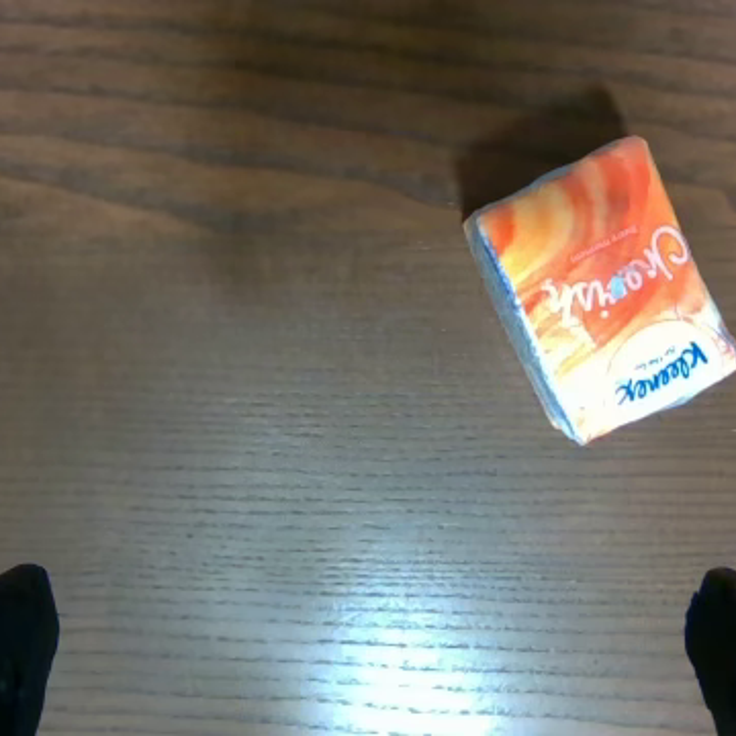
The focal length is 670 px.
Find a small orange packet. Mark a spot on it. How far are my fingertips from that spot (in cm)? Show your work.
Where the fingertips would meet: pixel (366, 604), depth: about 9.5 cm
Small orange packet: pixel (614, 324), depth: about 18.1 cm
Forward = object depth - fingertip depth = 18.1 - 9.5 = 8.6 cm
Right of the fingertips: about 6.7 cm
Down from the fingertips: about -4.6 cm
Straight-line distance = sqrt(forward^2 + right^2 + down^2) = sqrt(8.6^2 + 6.7^2 + (-4.6)^2) = 11.8 cm
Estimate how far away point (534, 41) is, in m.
0.200
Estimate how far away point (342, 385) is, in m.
0.214
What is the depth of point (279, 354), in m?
0.212
